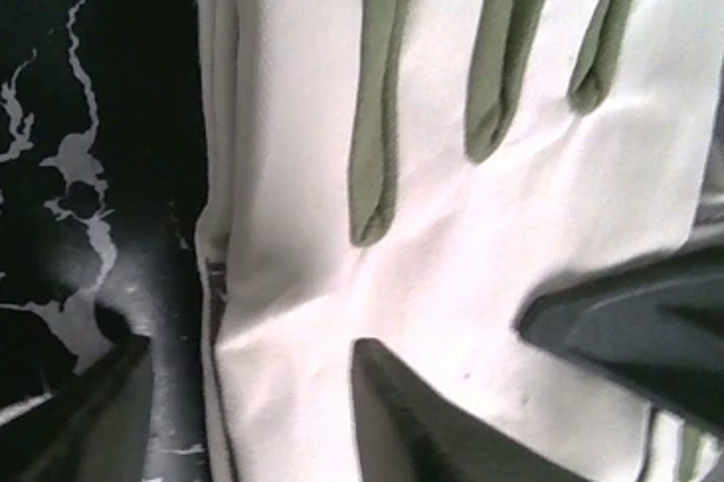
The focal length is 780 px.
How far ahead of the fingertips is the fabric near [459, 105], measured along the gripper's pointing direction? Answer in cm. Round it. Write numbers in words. five centimetres
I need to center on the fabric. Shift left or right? right
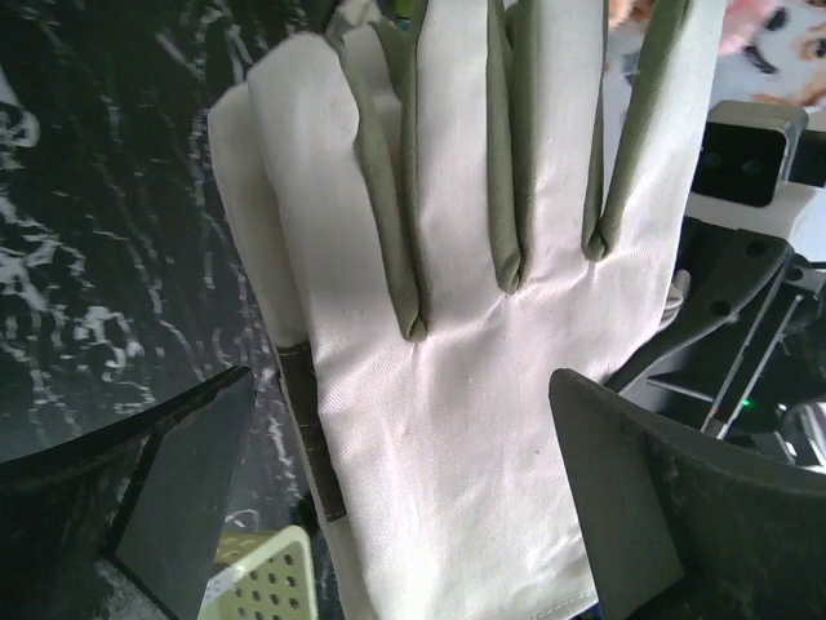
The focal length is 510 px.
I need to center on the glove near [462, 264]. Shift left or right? right
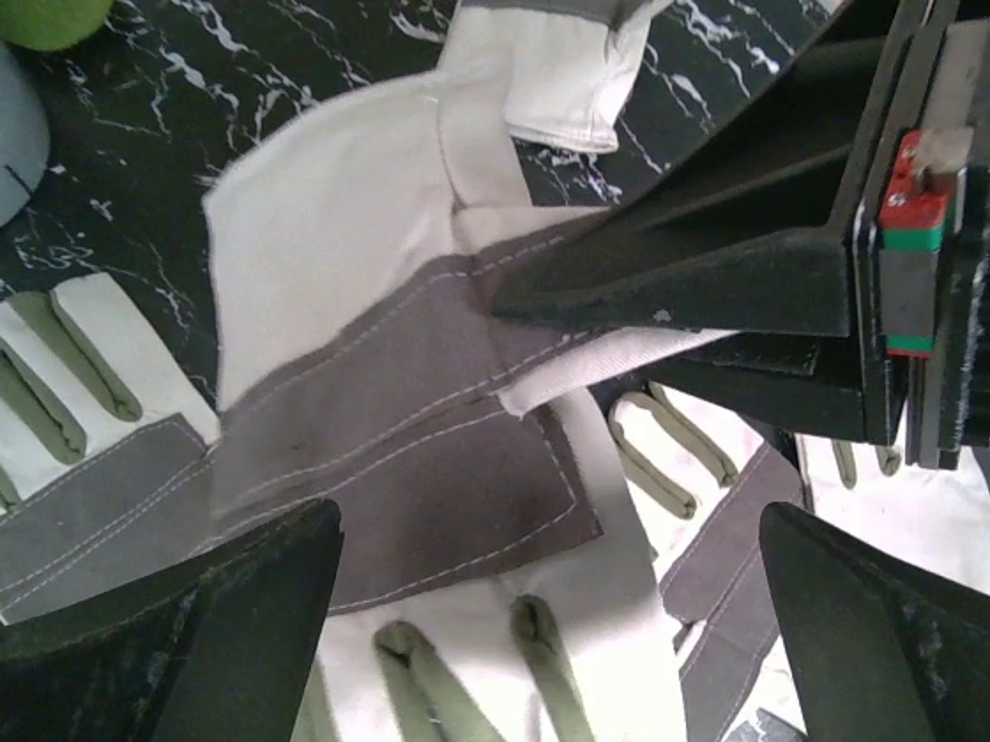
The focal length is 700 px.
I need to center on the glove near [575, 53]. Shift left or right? right
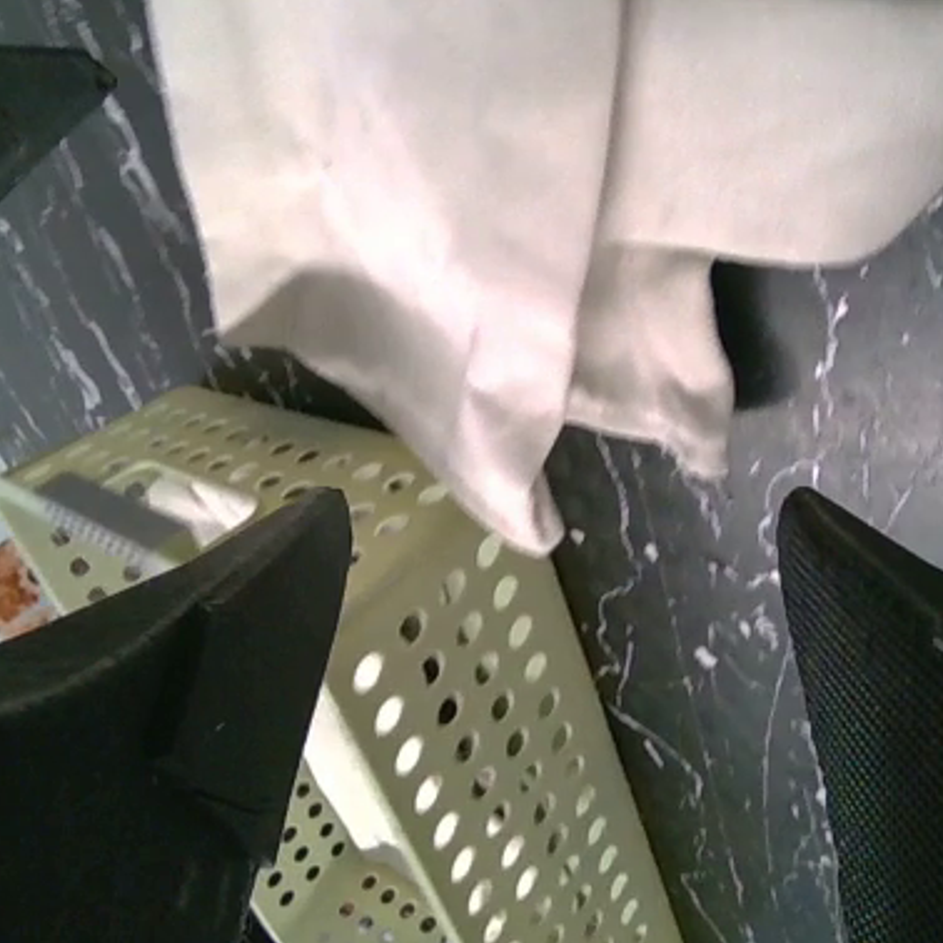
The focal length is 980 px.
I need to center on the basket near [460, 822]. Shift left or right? left
